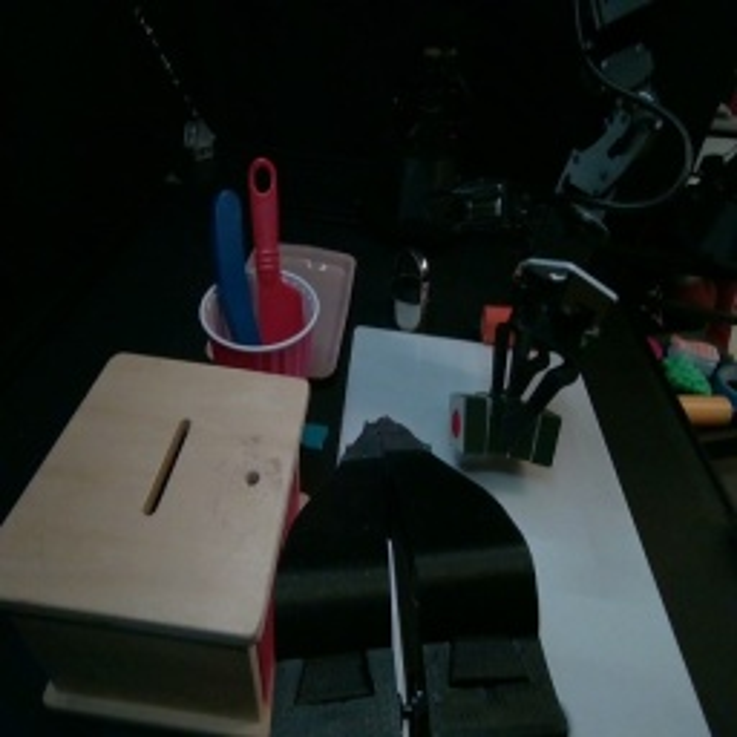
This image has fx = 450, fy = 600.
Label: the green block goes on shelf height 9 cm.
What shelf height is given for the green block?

The green block's shelf height is 9 cm.

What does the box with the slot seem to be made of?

Light wood

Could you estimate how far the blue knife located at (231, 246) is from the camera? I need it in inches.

13.9 inches

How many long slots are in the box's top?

There is one long slot in the top.

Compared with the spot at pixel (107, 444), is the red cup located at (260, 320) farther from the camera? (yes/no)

yes

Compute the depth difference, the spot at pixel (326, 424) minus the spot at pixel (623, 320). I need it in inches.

-6.6 inches

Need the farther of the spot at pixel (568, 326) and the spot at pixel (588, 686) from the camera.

the spot at pixel (568, 326)

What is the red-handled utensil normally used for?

Scraping or spreading food

